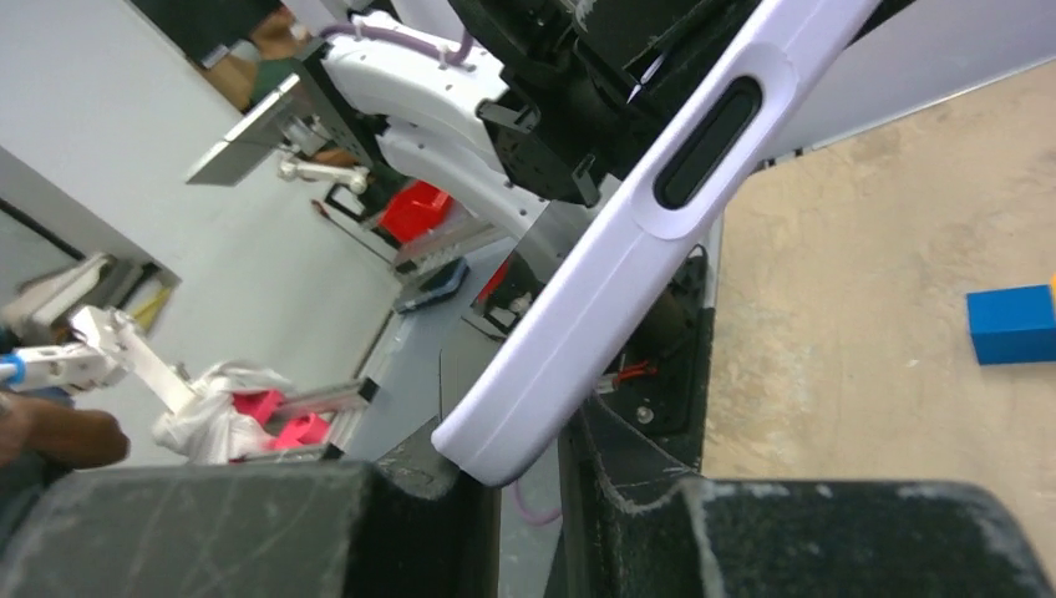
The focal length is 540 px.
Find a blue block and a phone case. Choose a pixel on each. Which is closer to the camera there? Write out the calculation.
Blue block: pixel (1011, 324), depth ≈ 29.9 cm
Phone case: pixel (624, 249), depth ≈ 6.5 cm
Compare the depths: 6.5 < 29.9
Answer: phone case
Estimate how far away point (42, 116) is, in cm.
201.6
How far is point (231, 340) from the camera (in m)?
2.402
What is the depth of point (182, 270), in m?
2.295
